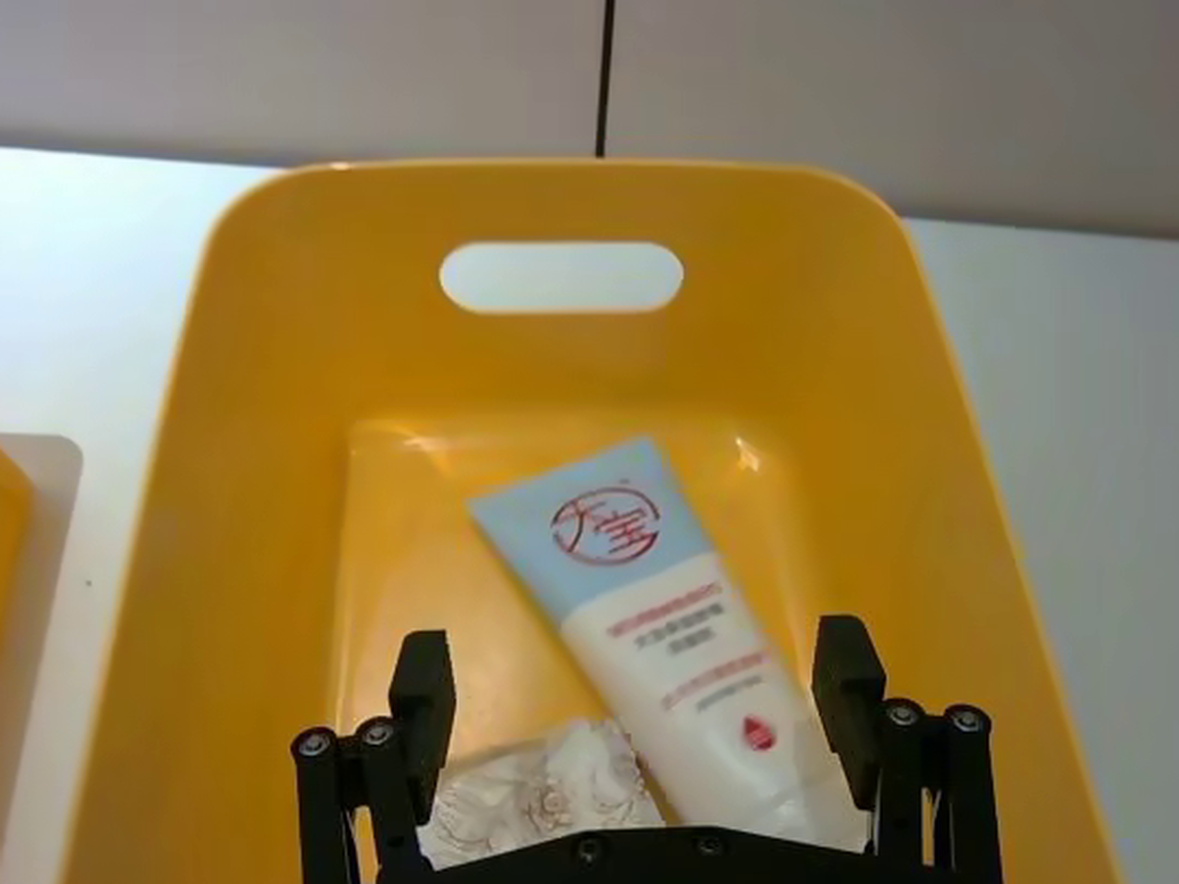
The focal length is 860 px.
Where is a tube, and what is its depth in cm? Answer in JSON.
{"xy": [603, 540], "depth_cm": 31.2}
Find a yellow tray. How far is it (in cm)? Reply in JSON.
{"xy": [798, 354], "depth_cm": 31.0}
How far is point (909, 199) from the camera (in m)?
0.417
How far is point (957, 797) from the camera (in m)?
0.140
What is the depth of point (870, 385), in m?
0.277
